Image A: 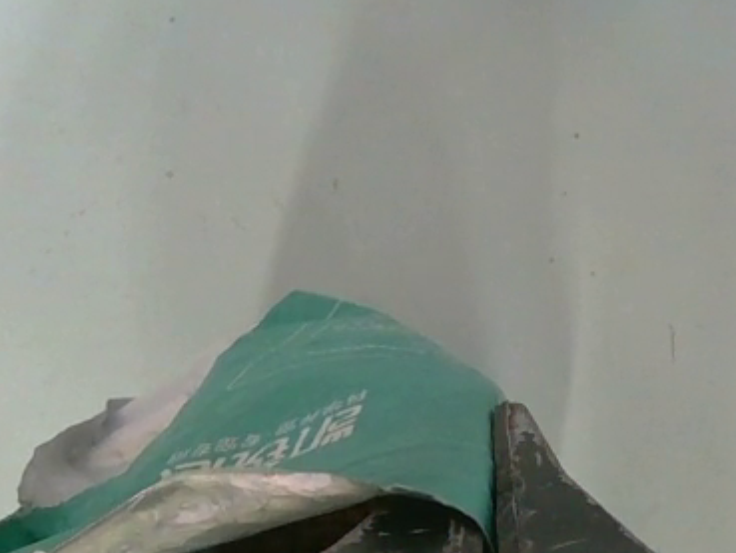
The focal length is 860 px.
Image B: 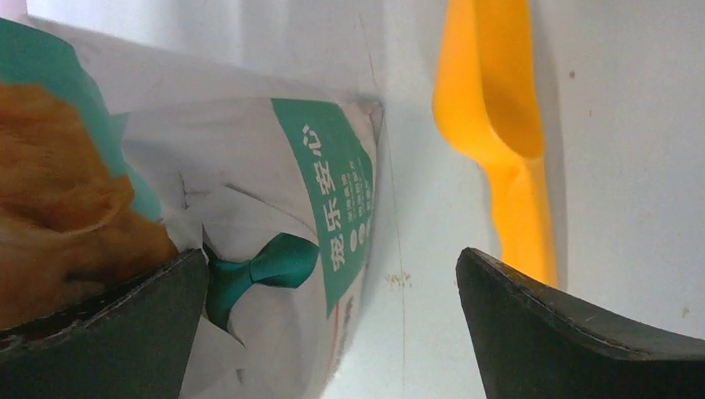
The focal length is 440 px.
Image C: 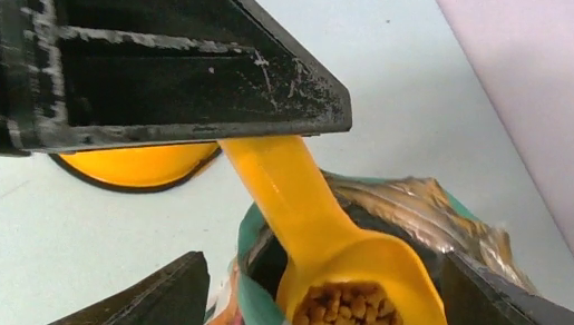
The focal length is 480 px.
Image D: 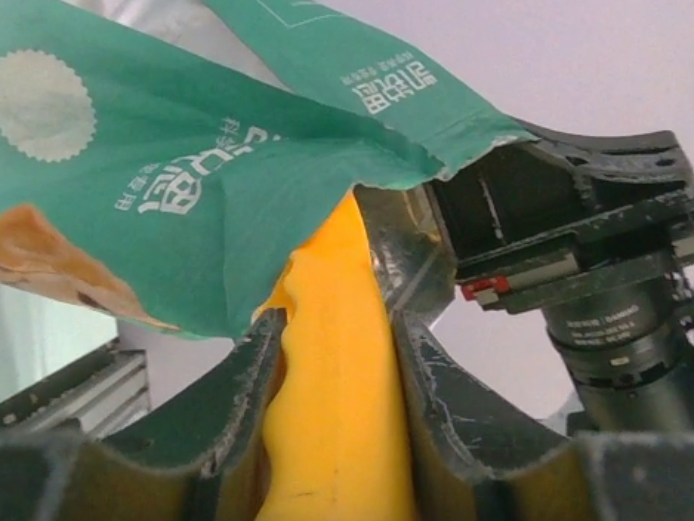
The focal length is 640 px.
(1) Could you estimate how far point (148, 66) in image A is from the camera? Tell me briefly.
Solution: Roughly 61.5 centimetres from the viewpoint.
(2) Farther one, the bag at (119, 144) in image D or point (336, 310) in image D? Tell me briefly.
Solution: The bag at (119, 144) in image D is more distant.
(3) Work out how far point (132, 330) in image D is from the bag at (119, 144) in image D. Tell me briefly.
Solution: They're about 64.2 centimetres apart.
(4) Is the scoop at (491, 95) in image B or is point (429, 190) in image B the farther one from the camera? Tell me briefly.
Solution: Point (429, 190) in image B is the more distant one.
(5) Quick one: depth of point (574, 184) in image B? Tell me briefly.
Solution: 23.3 centimetres from the camera.
